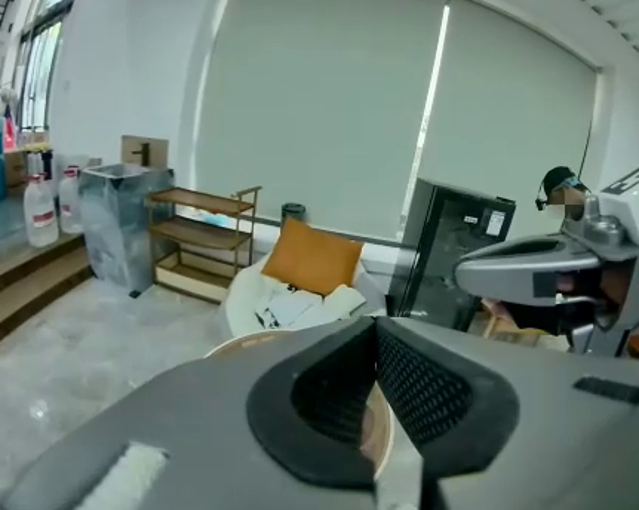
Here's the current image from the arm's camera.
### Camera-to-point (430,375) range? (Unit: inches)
2.7 inches from the camera.

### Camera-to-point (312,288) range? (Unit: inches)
55.2 inches from the camera.

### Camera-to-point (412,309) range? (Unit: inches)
40.3 inches from the camera.

